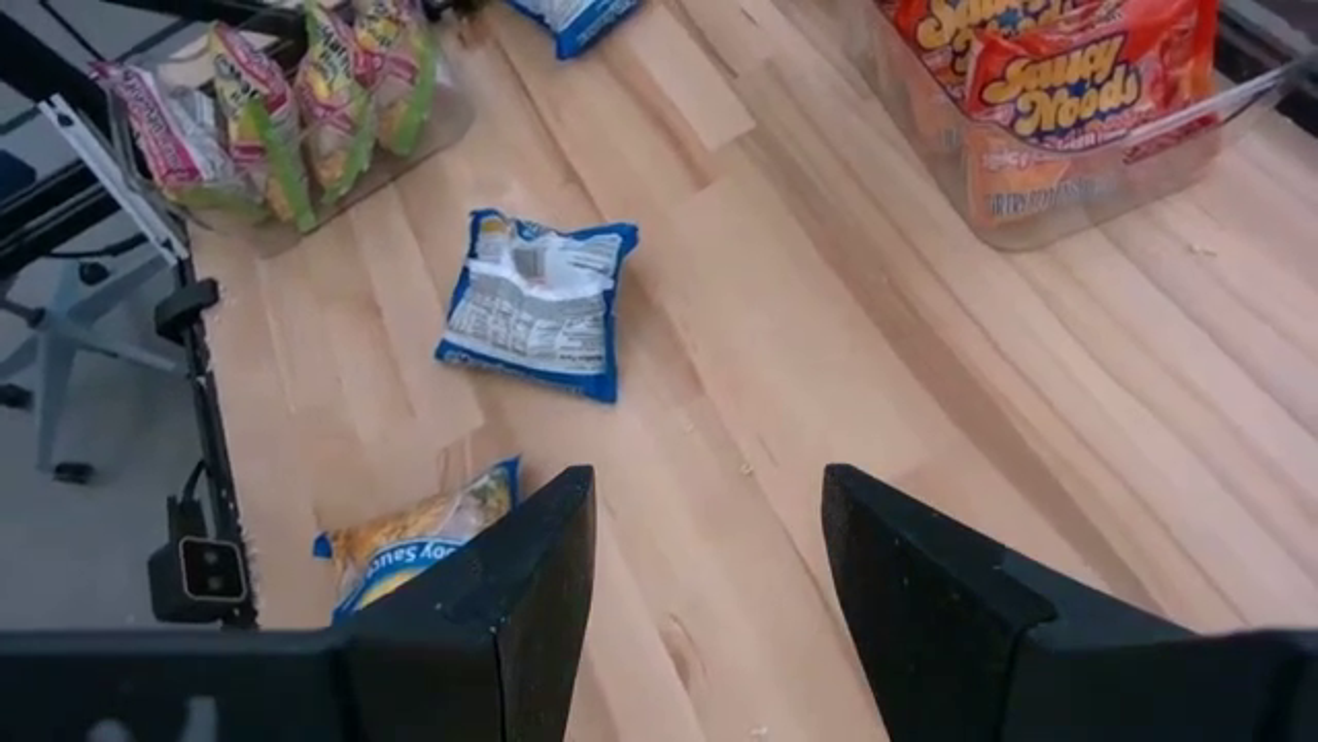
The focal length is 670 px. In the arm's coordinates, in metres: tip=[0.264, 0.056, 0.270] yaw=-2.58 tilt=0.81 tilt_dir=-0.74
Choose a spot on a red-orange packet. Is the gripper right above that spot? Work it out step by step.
Red-orange packet: at (1073, 81)
Going straight down, the gripper lands at: (811, 614)
Offset right in the image ≈ 0.169 m
Offset up in the image ≈ 0.266 m
Image right, in the arm's axes = (cos(yaw), sin(yaw)) = (cos(-2.58), sin(-2.58)) = (-0.846, -0.533)
Image up, in the arm's axes = (-sin(yaw), cos(yaw)) = (0.533, -0.846)
Move = offset right × image right + offset up × image up = 0.169 × (-0.846, -0.533) + 0.266 × (0.533, -0.846) = (-0.001, -0.315) m
Goal = tip + move = (0.264, 0.056) + (-0.001, -0.315) = (0.263, -0.259) m
Length of the move = √((-0.001)² + (-0.315)²) = 0.315 m
Lined up (within 0.02 m)? 0.315 ≥ 0.02, so no
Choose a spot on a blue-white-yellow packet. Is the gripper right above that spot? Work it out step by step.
Blue-white-yellow packet: at (528, 330)
Going straight down, the gripper lands at: (811, 614)
Offset right in the image ≈ -0.163 m
Offset up in the image ≈ 0.175 m
Image right, in the arm's axes = (cos(yaw), sin(yaw)) = (cos(-2.58), sin(-2.58)) = (-0.846, -0.533)
Image up, in the arm's axes = (-sin(yaw), cos(yaw)) = (0.533, -0.846)
Move = offset right × image right + offset up × image up = -0.163 × (-0.846, -0.533) + 0.175 × (0.533, -0.846) = (0.231, -0.061) m
Goal = tip + move = (0.264, 0.056) + (0.231, -0.061) = (0.495, -0.005) m
Length of the move = √(0.231² + (-0.061)²) = 0.239 m
Lined up (within 0.02 m)? 0.239 ≥ 0.02, so no
